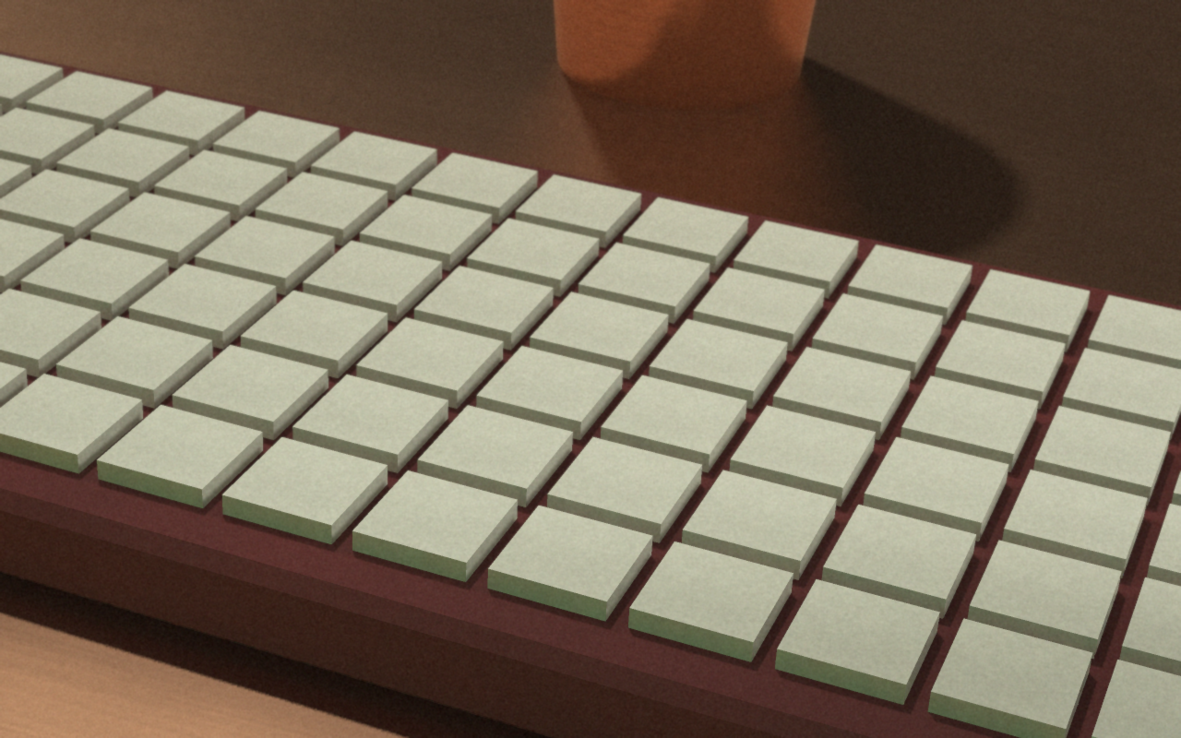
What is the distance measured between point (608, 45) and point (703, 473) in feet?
0.533

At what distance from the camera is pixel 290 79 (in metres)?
0.456

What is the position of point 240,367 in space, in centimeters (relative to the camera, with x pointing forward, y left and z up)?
(32.1, 5.0, 0.0)

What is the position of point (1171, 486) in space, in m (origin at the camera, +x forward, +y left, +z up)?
(0.311, -0.080, -0.016)

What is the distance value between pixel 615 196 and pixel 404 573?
0.111 m

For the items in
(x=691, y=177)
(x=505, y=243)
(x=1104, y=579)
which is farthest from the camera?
(x=691, y=177)

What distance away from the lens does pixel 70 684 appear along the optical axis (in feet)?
0.931

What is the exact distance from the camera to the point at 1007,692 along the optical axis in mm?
264

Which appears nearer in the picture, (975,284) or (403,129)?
(975,284)

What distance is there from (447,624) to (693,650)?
0.030 m

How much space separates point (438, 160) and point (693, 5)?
0.074 m

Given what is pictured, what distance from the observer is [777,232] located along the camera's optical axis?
36.7cm

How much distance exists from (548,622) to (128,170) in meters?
0.139

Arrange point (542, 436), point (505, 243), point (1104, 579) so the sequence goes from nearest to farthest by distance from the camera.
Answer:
point (1104, 579), point (542, 436), point (505, 243)

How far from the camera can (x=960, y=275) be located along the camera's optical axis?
35.7 cm

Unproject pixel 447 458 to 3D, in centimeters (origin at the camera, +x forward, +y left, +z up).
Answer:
(30.2, 1.9, -1.2)

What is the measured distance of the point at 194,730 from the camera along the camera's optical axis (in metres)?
0.277

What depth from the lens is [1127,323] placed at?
0.346m

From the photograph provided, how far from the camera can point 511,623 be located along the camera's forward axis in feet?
0.906

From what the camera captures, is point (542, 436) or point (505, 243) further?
point (505, 243)

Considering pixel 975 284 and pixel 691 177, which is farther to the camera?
pixel 691 177

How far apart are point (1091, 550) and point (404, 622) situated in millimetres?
89

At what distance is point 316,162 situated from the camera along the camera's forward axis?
38.2 centimetres
